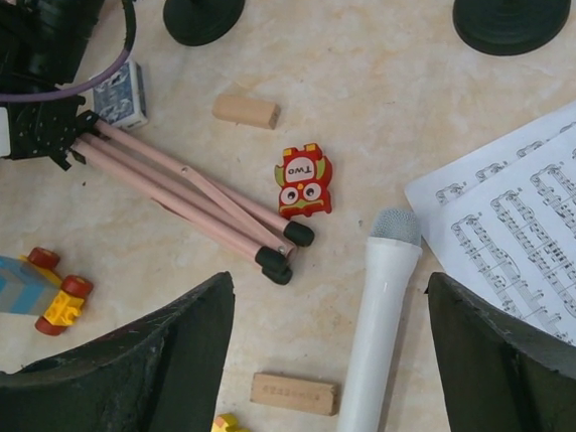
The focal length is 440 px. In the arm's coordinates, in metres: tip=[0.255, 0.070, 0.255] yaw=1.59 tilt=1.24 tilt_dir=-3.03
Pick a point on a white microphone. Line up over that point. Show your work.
White microphone: at (394, 251)
Spot straight below the gripper: (412, 343)
Gap right in the image ≈ -0.006 m
Gap up in the image ≈ 0.067 m
Image right, in the arm's axes = (cos(yaw), sin(yaw)) = (cos(1.59), sin(1.59)) = (-0.019, 1.000)
Image up, in the arm's axes = (-sin(yaw), cos(yaw)) = (-1.000, -0.019)
Move = gap right * image right + gap up * image up = -0.006 * (-0.019, 1.000) + 0.067 * (-1.000, -0.019) = (-0.067, -0.007) m
New position = tip + move = (0.255, 0.070) + (-0.067, -0.007) = (0.188, 0.063) m
Distance to move = sqrt((-0.067)^2 + (-0.007)^2) = 0.067 m
Lined up before moving (within 0.02 m)? 0.067 >= 0.02, so no
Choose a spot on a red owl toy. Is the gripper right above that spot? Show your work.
Red owl toy: at (305, 173)
Spot straight below the gripper: (412, 343)
Gap right in the image ≈ -0.091 m
Gap up in the image ≈ 0.159 m
Image right, in the arm's axes = (cos(yaw), sin(yaw)) = (cos(1.59), sin(1.59)) = (-0.019, 1.000)
Image up, in the arm's axes = (-sin(yaw), cos(yaw)) = (-1.000, -0.019)
Move = gap right * image right + gap up * image up = -0.091 * (-0.019, 1.000) + 0.159 * (-1.000, -0.019) = (-0.157, -0.094) m
New position = tip + move = (0.255, 0.070) + (-0.157, -0.094) = (0.098, -0.024) m
Distance to move = sqrt((-0.157)^2 + (-0.094)^2) = 0.183 m
Lined up (within 0.02 m)? 0.183 >= 0.02, so no
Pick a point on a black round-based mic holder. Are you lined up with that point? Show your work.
Black round-based mic holder: at (513, 9)
Spot straight below the gripper: (412, 343)
Gap right in the image ≈ 0.119 m
Gap up in the image ≈ 0.306 m
Image right, in the arm's axes = (cos(yaw), sin(yaw)) = (cos(1.59), sin(1.59)) = (-0.019, 1.000)
Image up, in the arm's axes = (-sin(yaw), cos(yaw)) = (-1.000, -0.019)
Move = gap right * image right + gap up * image up = 0.119 * (-0.019, 1.000) + 0.306 * (-1.000, -0.019) = (-0.308, 0.113) m
New position = tip + move = (0.255, 0.070) + (-0.308, 0.113) = (-0.053, 0.183) m
Distance to move = sqrt((-0.308)^2 + 0.113^2) = 0.328 m
Lined up (within 0.02 m)? 0.328 >= 0.02, so no
